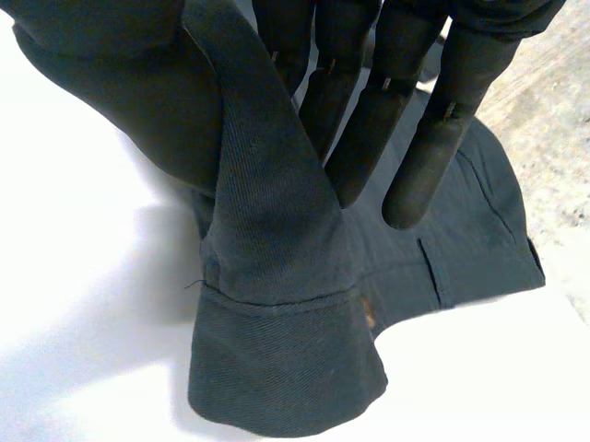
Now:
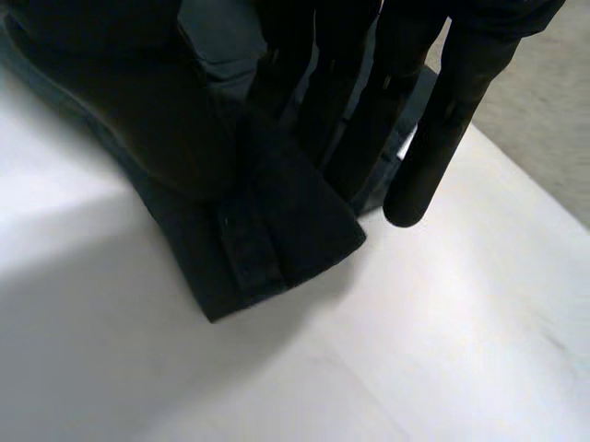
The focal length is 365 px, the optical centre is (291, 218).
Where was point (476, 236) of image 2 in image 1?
[522, 426]
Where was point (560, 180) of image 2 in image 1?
out of view
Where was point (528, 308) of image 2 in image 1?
out of view
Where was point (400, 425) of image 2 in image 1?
out of view
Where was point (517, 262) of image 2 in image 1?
out of view
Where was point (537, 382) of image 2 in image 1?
out of view
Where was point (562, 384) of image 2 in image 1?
out of view
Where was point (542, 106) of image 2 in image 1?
out of view
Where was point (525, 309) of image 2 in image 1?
out of view
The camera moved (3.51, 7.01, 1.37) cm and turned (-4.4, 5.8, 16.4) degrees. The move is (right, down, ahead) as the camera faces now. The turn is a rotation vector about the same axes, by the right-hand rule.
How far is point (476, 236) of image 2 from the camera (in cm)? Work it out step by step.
In image 1: (522, 426)
Lens distortion: small
Corrected for the turn = (522, 426) rotated by (4.4, -5.8, -16.4) degrees = (507, 319)
Parallax in y = 319 − 236 = 83 px
Pixels from centre = 319 − 218 = 101 px
Depth = (focal length × move down − pixels from centre × move ahead) ÷ parallax = (365 × 7.01 − 101 × 1.37) ÷ 83 = (2558.65 − 138.37) ÷ 83 = 2420.28 ÷ 83 = 29.2 cm
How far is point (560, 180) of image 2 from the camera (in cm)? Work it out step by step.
In image 1: out of view, so can't triangulate
Depth ≈ 53.4 cm
